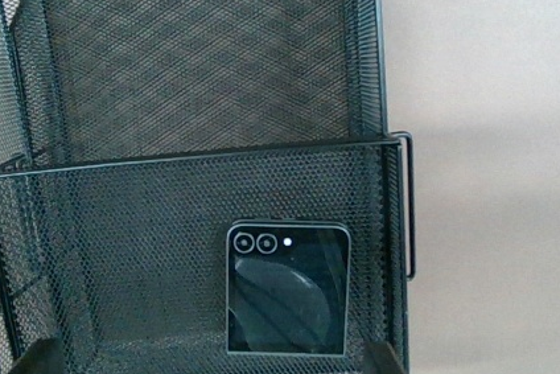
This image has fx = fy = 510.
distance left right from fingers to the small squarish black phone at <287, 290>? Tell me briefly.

Just about 0.03 m to the right.

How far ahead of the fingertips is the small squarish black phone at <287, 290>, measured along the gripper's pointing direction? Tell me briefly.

0.13 m along the approach axis.

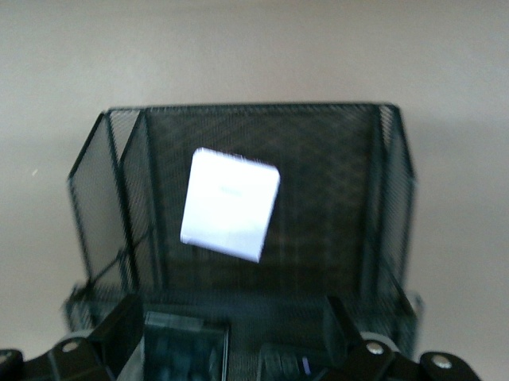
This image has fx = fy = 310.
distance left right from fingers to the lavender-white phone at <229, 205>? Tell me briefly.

Just about 0.01 m to the left.

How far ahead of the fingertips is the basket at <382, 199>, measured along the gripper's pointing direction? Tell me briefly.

0.11 m along the approach axis.

